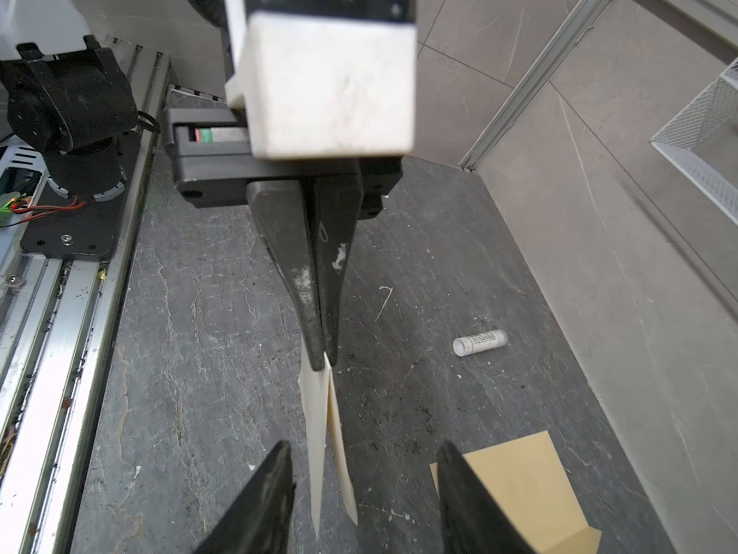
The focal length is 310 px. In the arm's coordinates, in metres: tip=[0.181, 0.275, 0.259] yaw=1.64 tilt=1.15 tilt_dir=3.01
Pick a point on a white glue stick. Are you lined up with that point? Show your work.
White glue stick: pixel (479, 342)
Going straight down, the gripper lands at: (244, 502)
Offset right in the image ~ 0.292 m
Offset up in the image ~ 0.187 m
Image right, in the arm's axes = (cos(yaw), sin(yaw)) = (cos(1.64), sin(1.64)) = (-0.069, 0.998)
Image up, in the arm's axes = (-sin(yaw), cos(yaw)) = (-0.998, -0.069)
Move = offset right * image right + offset up * image up = 0.292 * (-0.069, 0.998) + 0.187 * (-0.998, -0.069) = (-0.207, 0.279) m
Target = tip + move = (0.181, 0.275) + (-0.207, 0.279) = (-0.026, 0.554) m
Length of the move = sqrt((-0.207)**2 + 0.279**2) = 0.347 m
Lined up (within 0.02 m)? 0.347 >= 0.02, so no
